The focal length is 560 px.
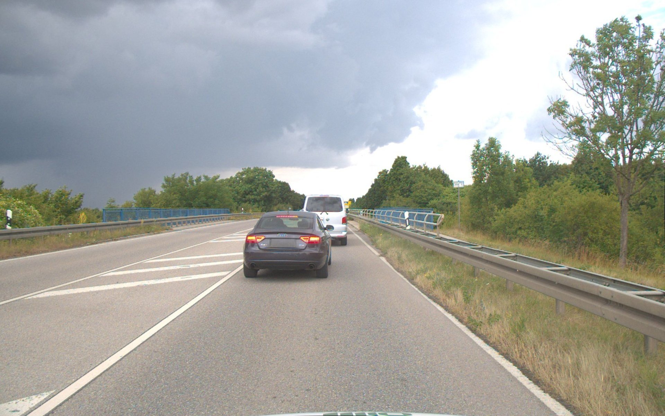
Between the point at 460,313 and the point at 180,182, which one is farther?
the point at 180,182

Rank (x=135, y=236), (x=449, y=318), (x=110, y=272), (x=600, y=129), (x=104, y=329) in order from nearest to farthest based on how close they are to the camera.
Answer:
(x=104, y=329)
(x=449, y=318)
(x=110, y=272)
(x=600, y=129)
(x=135, y=236)

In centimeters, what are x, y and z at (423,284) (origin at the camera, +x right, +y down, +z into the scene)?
(163, 145, 1070)

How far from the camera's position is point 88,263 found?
48.1 ft

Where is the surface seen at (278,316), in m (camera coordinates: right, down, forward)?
(-0.82, 1.47, 7.70)

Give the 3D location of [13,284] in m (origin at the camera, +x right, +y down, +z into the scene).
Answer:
(-6.27, 1.47, 10.80)

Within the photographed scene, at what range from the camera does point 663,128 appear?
15.1 meters

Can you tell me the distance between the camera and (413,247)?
55.2 feet

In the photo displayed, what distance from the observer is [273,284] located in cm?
1090

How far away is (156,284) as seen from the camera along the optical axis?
430 inches

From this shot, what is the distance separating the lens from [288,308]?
8325 mm

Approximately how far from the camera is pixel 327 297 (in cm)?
935

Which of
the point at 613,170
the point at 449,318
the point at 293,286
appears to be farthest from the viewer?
the point at 613,170

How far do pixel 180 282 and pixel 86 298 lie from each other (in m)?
2.31

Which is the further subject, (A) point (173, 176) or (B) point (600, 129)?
(A) point (173, 176)

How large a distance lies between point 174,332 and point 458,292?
447 cm

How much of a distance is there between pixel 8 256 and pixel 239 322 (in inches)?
468

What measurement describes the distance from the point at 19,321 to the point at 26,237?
1221 cm

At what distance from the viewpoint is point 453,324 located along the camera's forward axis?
7.23 m

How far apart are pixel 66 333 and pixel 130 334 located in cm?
80

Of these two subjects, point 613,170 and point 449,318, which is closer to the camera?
point 449,318

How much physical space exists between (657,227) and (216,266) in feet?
38.7

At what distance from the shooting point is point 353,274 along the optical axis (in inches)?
498
